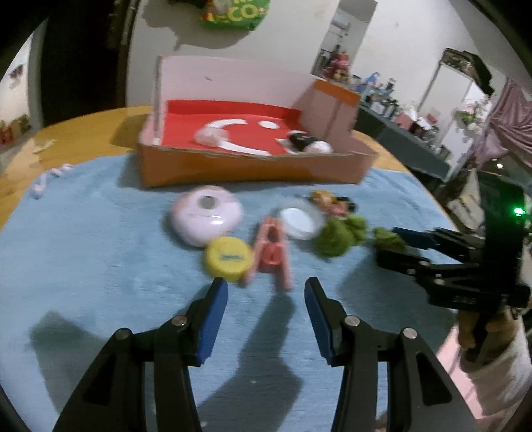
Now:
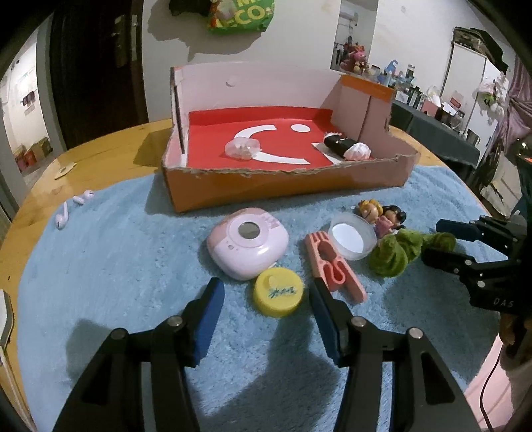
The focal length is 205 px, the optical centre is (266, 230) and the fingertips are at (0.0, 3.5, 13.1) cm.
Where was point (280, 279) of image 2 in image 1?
[231, 247]
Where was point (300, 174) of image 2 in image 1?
[259, 159]
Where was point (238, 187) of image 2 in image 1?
[204, 168]
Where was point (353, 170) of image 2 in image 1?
[309, 162]
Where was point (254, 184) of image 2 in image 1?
[218, 167]
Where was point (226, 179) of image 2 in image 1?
[194, 159]
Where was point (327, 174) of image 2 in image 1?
[285, 163]
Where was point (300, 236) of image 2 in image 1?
[253, 214]
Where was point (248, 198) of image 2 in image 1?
[212, 180]
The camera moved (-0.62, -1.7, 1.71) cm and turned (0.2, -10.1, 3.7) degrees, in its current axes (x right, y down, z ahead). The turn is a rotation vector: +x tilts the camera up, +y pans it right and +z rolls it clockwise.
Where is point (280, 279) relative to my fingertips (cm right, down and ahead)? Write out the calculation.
In image 1: (231, 247)
Lens distortion: small
Without the rotation = (231, 247) rotated by (-0.2, 10.1, -3.7) degrees = (269, 249)
Disparity in y = 249 - 279 = -30 px
Pixels from centre = 249 - 230 = 19 px
Depth = (focal length · move down - pixels from centre · move ahead) / disparity = (205 · (-1.7) - 19 · 1.71) / (-30) = (-348.5 - 32.49) / (-30) = -380.99 / (-30) = 12.7 cm
Right of the camera = (x - centre x) · depth / focal length = (280 - 266) · 12.7 / 205 = 0.9 cm
Down from the camera = (y - centre y) · depth / focal length = (279 - 230) · 12.7 / 205 = 3.0 cm
From the fingertips = (right, down, depth) - fingertips = (0.9, 3.0, 12.7) - (0.0, 3.5, 13.1) = (0.9, -0.5, -0.4) cm
Would closing now pinch that exact spot? yes
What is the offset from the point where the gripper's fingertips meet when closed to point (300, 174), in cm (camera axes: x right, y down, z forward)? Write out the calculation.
In image 1: (259, 159)
Lens distortion: too large to triangulate
Estimated depth ≈ 14.3 cm
Right of the camera = (x - centre x) · depth / focal length = (300 - 266) · 14.3 / 205 = 2.4 cm
Down from the camera = (y - centre y) · depth / focal length = (174 - 230) · 14.3 / 205 = -3.9 cm
From the fingertips = (right, down, depth) - fingertips = (2.4, -3.9, 14.3) - (0.0, 3.5, 13.1) = (2.4, -7.4, 1.2) cm
Would closing now pinch that exact spot? no
